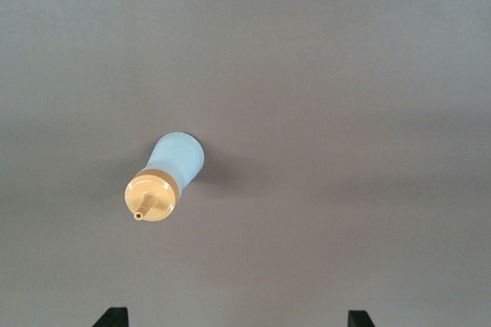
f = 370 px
End effector frame, image vertical: up or down toward the bottle near (165,180)? Answer: up
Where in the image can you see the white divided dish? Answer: no white divided dish visible
